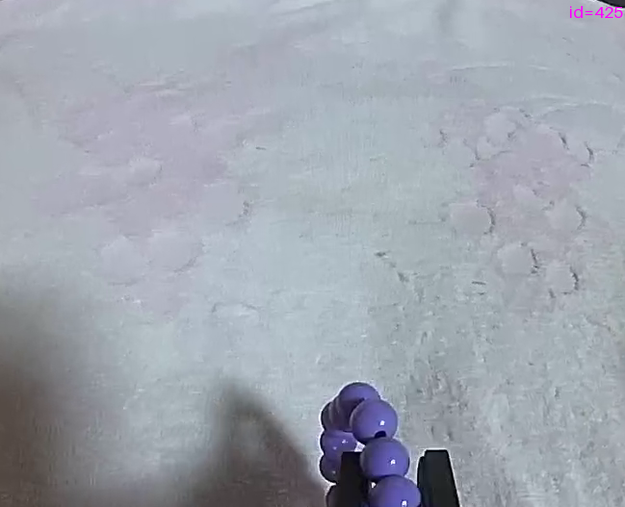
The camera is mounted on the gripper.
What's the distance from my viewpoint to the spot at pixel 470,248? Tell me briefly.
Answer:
Maybe 0.231 m.
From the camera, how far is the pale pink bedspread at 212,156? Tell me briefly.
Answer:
Roughly 0.246 m from the viewpoint.
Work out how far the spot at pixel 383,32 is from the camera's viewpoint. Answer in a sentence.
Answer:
That's 0.366 m.
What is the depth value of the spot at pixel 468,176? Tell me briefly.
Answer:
Around 0.264 m.
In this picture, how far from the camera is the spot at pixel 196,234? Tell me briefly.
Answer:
Around 0.214 m.
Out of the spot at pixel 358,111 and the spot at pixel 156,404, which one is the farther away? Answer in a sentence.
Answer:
It would be the spot at pixel 358,111.
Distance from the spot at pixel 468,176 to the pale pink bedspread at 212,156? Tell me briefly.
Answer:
Straight line: 0.115 m.
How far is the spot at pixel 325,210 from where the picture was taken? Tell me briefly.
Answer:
Maybe 0.234 m.
